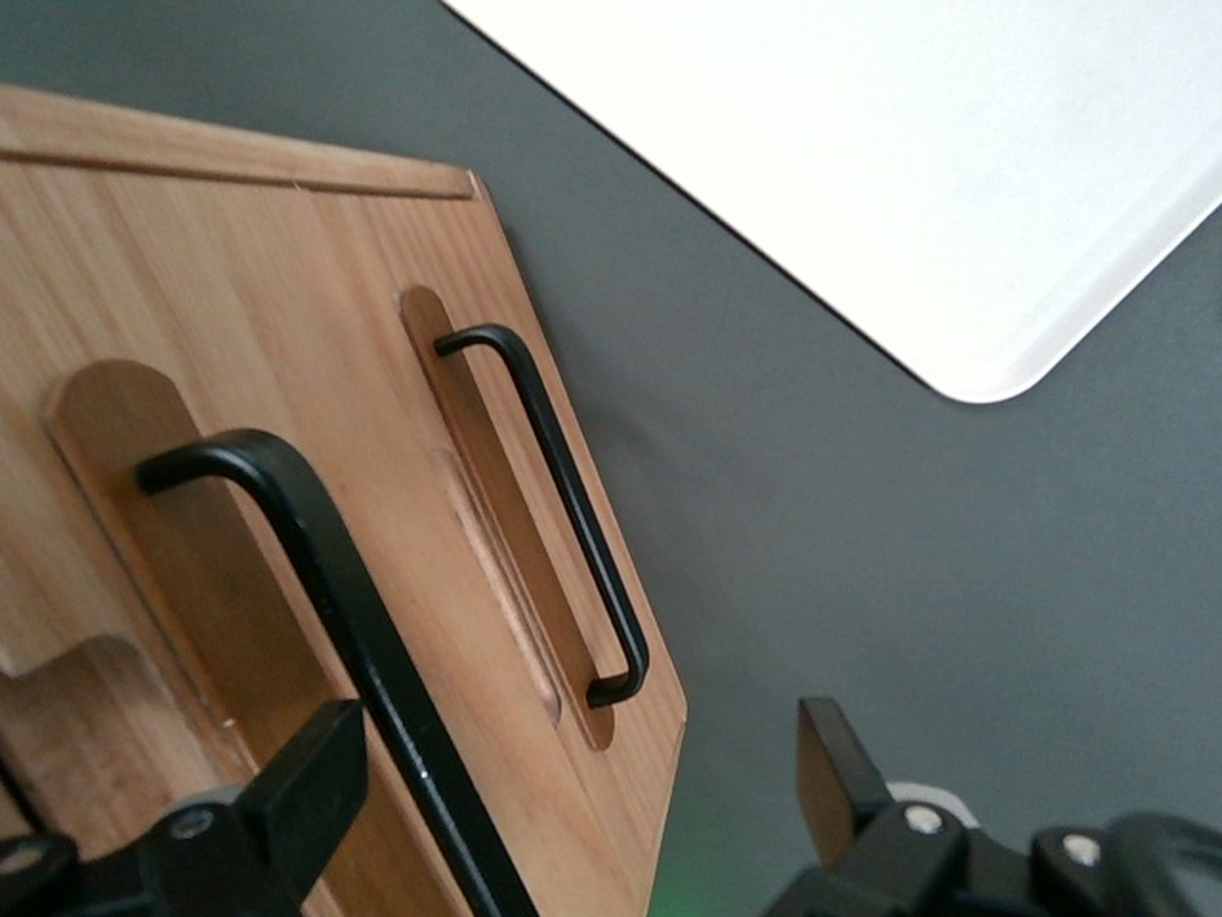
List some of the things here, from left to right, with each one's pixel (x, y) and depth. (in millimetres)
wooden box: [149, 660]; 143 mm
white tray: [972, 188]; 341 mm

